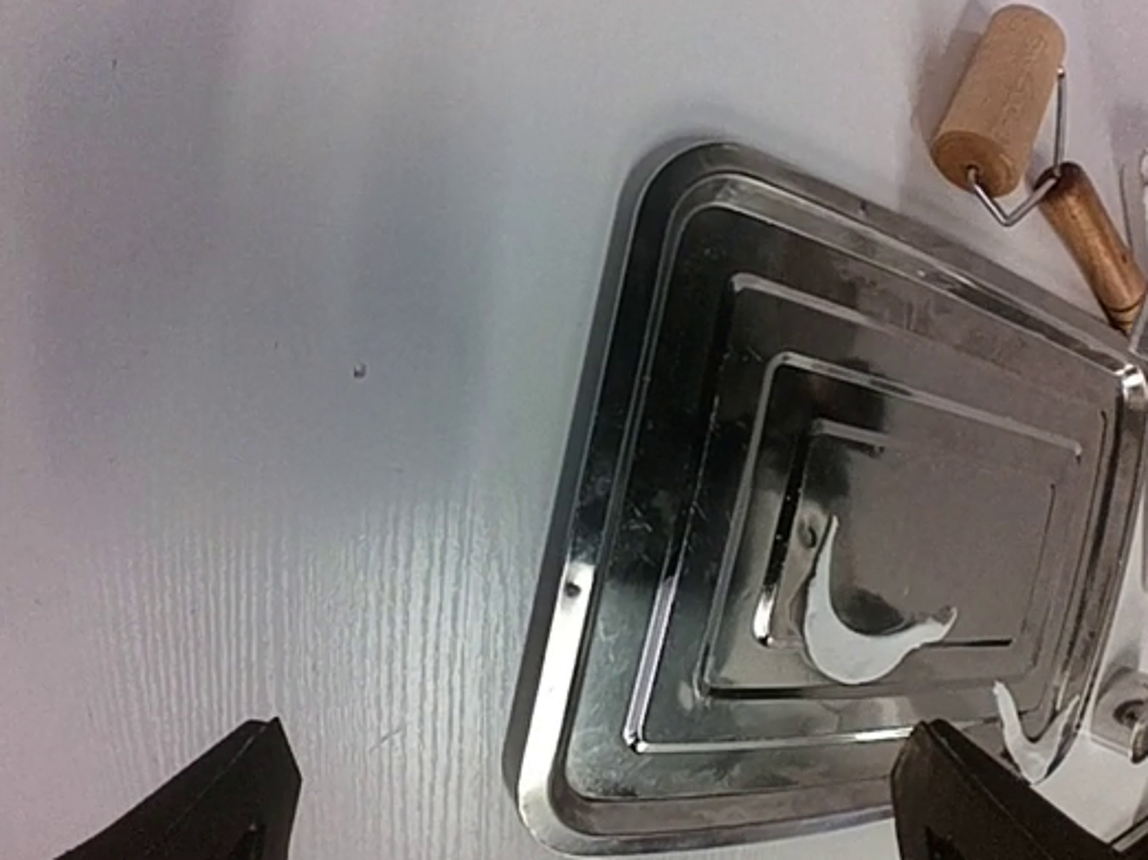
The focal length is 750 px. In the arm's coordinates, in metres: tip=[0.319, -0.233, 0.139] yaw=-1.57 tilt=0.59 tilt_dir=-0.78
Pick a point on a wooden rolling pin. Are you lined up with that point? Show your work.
Wooden rolling pin: pixel (986, 135)
Spot straight below the gripper: (412, 541)
Gap right in the image: about 0.212 m
Gap up in the image: about 0.146 m
Image right, in the arm's axes = (cos(yaw), sin(yaw)) = (cos(-1.57), sin(-1.57)) = (0.001, -1.000)
Image up, in the arm's axes = (-sin(yaw), cos(yaw)) = (1.000, 0.001)
Move = gap right * image right + gap up * image up = 0.212 * (0.001, -1.000) + 0.146 * (1.000, 0.001) = (0.146, -0.212) m
Target = tip + move = (0.319, -0.233) + (0.146, -0.212) = (0.465, -0.445) m
Length of the move = sqrt(0.146^2 + (-0.212)^2) = 0.257 m
Lined up (within 0.02 m)? 0.257 >= 0.02, so no
